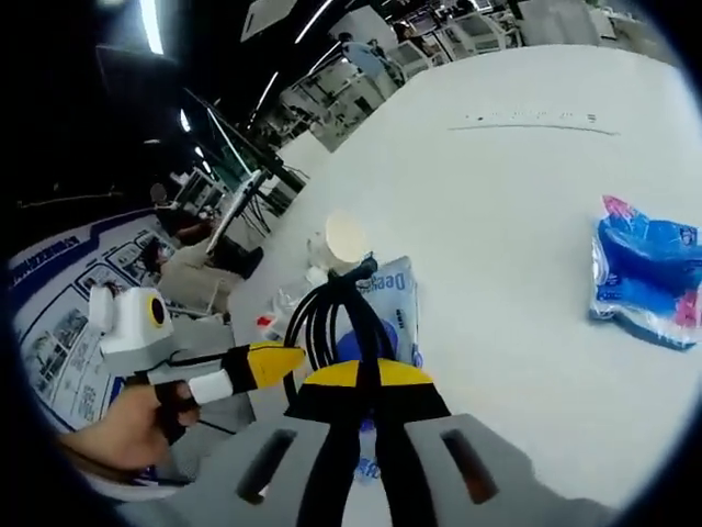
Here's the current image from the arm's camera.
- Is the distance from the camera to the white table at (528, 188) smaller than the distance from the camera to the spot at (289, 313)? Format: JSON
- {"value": true}
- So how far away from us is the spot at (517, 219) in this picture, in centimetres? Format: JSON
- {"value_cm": 18.5}
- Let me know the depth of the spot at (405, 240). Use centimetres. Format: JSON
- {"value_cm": 27.1}
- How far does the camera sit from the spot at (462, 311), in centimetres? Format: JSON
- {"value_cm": 17.9}
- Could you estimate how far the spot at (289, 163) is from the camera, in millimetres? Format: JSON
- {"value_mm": 1900}
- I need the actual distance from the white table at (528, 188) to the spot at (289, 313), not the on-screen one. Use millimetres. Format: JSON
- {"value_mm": 309}
